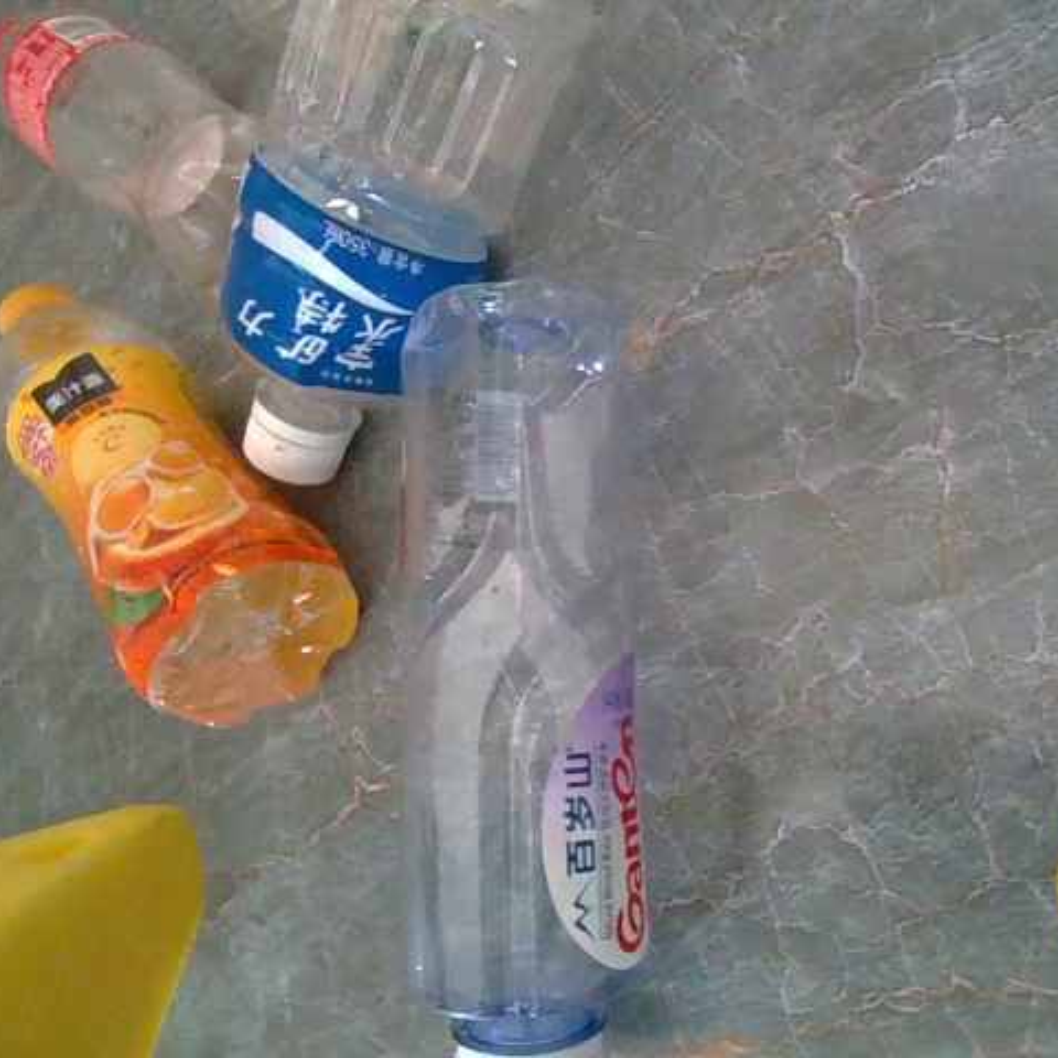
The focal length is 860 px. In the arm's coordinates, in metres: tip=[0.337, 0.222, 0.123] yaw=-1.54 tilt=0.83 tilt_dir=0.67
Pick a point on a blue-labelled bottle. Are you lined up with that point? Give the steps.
Blue-labelled bottle: pixel (411, 104)
Spot straight below the gripper: (903, 766)
Offset right in the image ≈ -0.088 m
Offset up in the image ≈ 0.152 m
Image right, in the arm's axes = (cos(yaw), sin(yaw)) = (cos(-1.54), sin(-1.54)) = (0.031, -1.000)
Image up, in the arm's axes = (-sin(yaw), cos(yaw)) = (1.000, 0.031)
Move = offset right · image right + offset up · image up = -0.088 · (0.031, -1.000) + 0.152 · (1.000, 0.031) = (0.149, 0.093) m
Goal = tip + move = (0.337, 0.222) + (0.149, 0.093) = (0.486, 0.315) m
Length of the move = √(0.149² + 0.093²) = 0.176 m
Lined up (within 0.02 m)? 0.176 ≥ 0.02, so no
